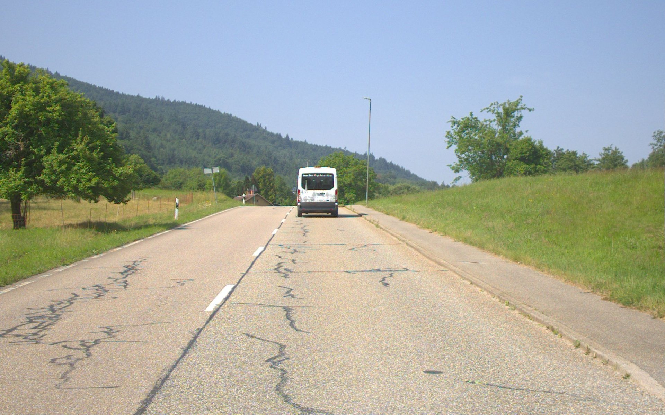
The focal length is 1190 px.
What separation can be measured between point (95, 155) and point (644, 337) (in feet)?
102

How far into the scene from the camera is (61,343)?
40.3ft

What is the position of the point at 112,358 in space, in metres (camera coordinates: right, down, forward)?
(-2.01, 1.42, 10.97)

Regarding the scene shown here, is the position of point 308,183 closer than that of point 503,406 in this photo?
No

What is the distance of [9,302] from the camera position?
56.9 feet

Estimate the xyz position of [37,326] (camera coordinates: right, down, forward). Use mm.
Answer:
(-3463, 1455, 14054)

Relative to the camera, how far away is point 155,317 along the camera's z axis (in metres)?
14.4

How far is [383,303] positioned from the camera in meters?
16.0

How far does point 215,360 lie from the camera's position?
35.1 feet

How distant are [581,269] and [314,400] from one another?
39.1 ft

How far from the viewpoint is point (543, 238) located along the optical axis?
2676 cm

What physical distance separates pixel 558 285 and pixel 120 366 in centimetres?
980

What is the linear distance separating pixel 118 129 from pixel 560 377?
3416 centimetres

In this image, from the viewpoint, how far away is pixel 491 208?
37.7 metres

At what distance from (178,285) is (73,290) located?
1.67m

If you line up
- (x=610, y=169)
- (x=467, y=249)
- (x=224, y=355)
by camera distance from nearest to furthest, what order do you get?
(x=224, y=355) → (x=467, y=249) → (x=610, y=169)

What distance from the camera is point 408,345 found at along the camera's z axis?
1173 centimetres

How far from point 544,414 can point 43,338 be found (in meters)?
6.41

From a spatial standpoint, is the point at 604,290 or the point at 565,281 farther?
the point at 565,281

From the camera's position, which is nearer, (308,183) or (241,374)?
(241,374)

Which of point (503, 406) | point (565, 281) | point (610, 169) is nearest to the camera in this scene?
point (503, 406)

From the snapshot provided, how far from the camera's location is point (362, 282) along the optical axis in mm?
19687

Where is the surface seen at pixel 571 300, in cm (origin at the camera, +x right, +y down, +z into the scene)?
(323, 130, 1586)
